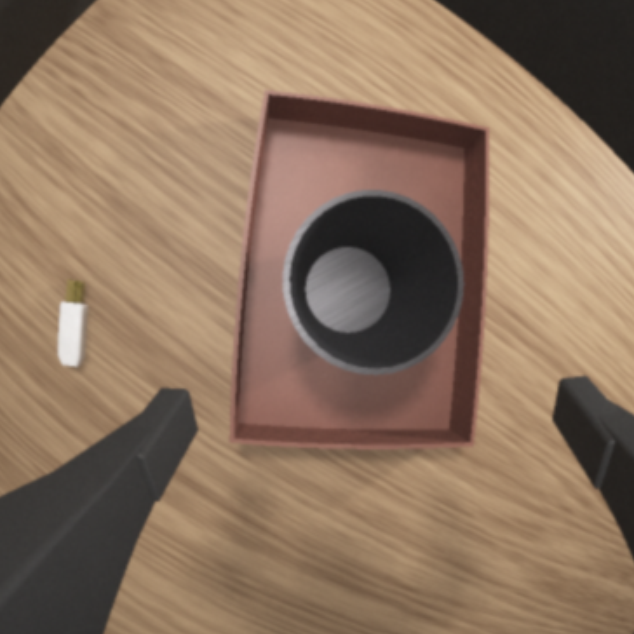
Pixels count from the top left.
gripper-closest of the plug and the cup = the cup
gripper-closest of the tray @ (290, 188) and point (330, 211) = point (330, 211)
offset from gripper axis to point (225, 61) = 105 millimetres left, then 139 millimetres up
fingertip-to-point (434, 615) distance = 301 millimetres
